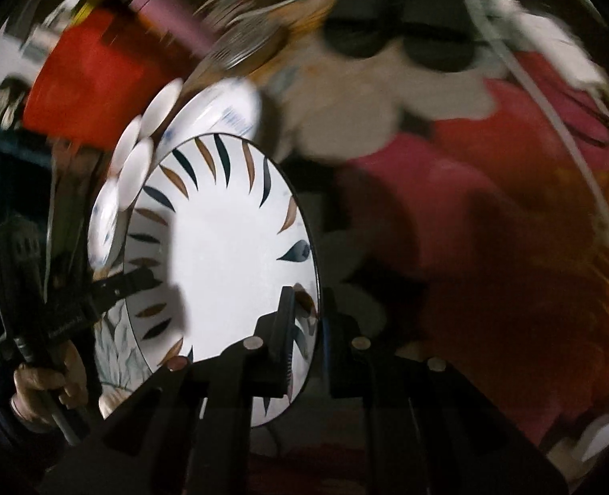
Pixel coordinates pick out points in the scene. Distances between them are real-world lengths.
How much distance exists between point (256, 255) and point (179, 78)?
470 millimetres

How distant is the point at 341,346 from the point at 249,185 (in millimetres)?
93

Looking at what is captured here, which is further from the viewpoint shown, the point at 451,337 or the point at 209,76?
the point at 209,76

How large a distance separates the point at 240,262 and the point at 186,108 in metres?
0.287

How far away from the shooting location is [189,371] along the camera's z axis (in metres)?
0.064

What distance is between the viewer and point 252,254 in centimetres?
13.7

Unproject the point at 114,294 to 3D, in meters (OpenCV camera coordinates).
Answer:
(-0.148, 0.039, 0.147)

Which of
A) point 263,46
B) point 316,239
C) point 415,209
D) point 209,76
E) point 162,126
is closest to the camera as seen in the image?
point 415,209

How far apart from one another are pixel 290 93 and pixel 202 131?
0.451 feet

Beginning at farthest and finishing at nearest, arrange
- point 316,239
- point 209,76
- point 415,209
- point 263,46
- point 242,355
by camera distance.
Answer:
point 209,76 > point 263,46 > point 316,239 > point 415,209 > point 242,355

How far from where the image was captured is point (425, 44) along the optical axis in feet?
0.552

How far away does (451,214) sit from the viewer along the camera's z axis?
0.172m

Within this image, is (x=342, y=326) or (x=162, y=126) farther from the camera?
(x=162, y=126)

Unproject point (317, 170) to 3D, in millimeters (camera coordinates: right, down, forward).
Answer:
(13, -74, 227)

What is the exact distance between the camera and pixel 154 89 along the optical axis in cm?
38.5

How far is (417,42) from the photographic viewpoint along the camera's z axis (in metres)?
0.172

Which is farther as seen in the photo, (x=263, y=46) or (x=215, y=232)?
(x=263, y=46)

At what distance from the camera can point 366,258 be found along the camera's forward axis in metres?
0.198

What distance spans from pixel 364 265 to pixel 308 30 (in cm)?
35.1

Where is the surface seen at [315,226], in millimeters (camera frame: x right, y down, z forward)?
(10, -19, 221)

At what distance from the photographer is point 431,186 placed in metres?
0.181

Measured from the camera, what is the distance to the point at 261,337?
8.5 centimetres

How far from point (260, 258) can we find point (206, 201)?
0.056 metres
